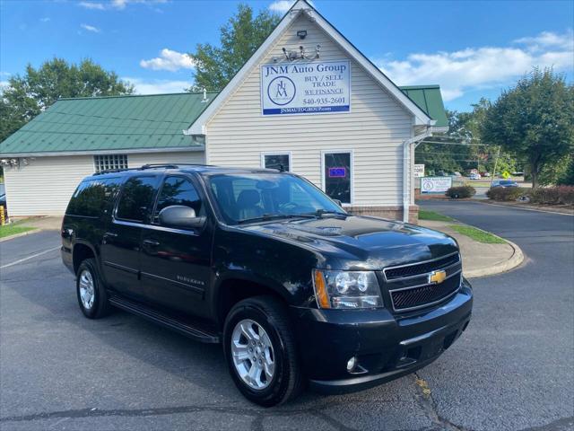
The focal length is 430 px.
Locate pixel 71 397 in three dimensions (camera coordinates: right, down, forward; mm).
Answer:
(-1814, 1528, 3588)

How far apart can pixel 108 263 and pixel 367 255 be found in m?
3.43

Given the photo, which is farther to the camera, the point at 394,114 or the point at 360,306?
the point at 394,114

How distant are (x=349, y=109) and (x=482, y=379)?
32.8ft

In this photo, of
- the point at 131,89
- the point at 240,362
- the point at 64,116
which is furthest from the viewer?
the point at 131,89

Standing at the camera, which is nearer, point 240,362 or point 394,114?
point 240,362

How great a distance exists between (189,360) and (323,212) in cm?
201

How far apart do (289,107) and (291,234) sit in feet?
33.0

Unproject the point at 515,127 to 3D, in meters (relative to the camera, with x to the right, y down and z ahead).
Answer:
(17.16, -6.64, 32.06)

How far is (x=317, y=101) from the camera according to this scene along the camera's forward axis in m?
12.7

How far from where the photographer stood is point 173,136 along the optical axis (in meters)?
18.3

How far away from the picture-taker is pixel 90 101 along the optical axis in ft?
73.0

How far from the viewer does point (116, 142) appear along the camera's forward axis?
1852 cm

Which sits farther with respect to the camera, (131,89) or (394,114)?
(131,89)

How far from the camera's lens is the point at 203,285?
3.72m

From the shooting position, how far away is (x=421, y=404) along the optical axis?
332 centimetres

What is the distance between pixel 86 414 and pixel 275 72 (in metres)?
11.1

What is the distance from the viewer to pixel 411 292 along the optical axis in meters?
3.12

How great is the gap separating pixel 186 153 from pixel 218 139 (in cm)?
511

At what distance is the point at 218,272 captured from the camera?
3.55 m

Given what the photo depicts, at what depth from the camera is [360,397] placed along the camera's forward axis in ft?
11.3

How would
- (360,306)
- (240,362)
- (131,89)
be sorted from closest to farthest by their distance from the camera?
(360,306)
(240,362)
(131,89)

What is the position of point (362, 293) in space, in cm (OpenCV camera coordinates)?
(52, 53, 293)
